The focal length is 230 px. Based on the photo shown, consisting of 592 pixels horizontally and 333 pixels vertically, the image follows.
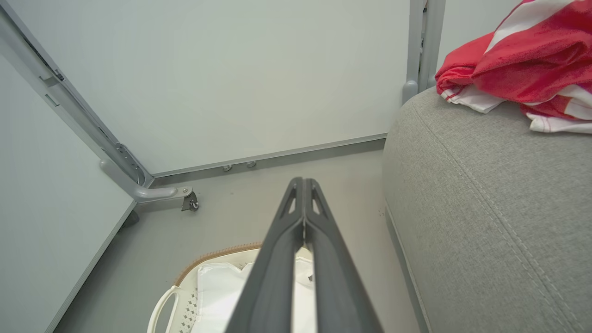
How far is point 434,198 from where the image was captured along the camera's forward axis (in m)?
0.268

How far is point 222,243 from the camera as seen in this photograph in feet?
2.150

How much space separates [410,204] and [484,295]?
0.471ft

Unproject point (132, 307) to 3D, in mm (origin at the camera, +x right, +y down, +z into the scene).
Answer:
(-429, 371, 573)

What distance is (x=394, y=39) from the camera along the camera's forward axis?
558mm

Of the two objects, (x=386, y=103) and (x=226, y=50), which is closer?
(x=226, y=50)

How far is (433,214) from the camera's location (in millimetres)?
266

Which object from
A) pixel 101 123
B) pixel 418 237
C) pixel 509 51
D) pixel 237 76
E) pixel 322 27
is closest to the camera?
pixel 509 51

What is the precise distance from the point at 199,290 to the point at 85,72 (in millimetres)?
685

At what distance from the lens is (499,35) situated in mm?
241

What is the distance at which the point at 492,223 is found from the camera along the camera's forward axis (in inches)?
7.88

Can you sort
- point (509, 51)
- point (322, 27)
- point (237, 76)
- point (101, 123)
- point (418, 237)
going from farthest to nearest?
point (101, 123) → point (237, 76) → point (322, 27) → point (418, 237) → point (509, 51)

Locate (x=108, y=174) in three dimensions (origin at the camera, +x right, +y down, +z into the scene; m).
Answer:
(-0.581, 0.026, 0.689)

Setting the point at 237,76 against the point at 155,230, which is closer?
the point at 237,76

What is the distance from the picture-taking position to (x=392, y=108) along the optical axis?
67.5cm

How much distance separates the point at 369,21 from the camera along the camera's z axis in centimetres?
53.6

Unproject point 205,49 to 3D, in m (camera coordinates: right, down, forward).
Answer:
(-0.235, -0.304, 0.585)

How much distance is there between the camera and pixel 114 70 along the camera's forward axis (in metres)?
0.623

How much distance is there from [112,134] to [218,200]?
43.1cm

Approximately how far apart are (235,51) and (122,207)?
0.611 m

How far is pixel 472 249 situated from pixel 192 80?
709 millimetres

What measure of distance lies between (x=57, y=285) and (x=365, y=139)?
92.3cm

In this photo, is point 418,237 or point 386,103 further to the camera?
point 386,103
